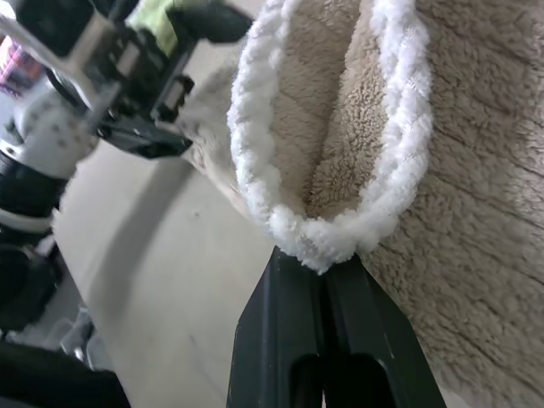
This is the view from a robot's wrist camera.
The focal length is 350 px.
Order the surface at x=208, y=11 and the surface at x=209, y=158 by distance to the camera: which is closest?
the surface at x=208, y=11
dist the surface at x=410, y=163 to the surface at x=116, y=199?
365 millimetres
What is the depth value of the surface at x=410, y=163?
68 millimetres
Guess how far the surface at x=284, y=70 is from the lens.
95 millimetres
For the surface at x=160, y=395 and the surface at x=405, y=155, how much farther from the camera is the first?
151 millimetres
